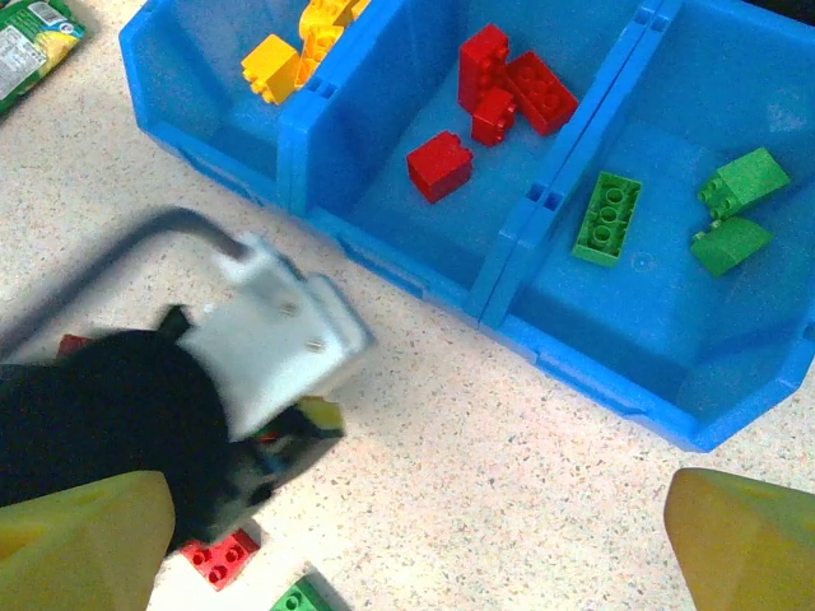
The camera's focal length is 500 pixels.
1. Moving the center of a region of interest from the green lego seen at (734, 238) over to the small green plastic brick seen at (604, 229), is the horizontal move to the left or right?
left
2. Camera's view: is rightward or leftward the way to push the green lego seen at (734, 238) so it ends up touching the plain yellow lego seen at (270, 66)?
leftward
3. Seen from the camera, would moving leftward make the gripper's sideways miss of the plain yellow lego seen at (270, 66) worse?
no
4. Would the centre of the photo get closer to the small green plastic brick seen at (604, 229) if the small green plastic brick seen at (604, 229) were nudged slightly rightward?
no
